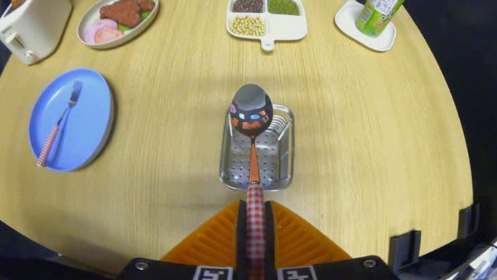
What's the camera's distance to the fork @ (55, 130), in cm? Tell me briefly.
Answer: The fork @ (55, 130) sits about 32.0 cm away.
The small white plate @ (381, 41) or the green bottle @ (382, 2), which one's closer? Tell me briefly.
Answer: the green bottle
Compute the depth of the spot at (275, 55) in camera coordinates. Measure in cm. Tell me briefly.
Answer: Estimated at 38.7 cm.
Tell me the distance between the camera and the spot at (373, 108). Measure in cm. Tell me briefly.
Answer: 35.5 cm.
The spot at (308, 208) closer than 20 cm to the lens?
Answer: no
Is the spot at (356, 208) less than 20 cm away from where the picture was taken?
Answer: no
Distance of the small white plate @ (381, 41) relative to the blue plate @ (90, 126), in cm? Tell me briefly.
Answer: About 58.1 cm.
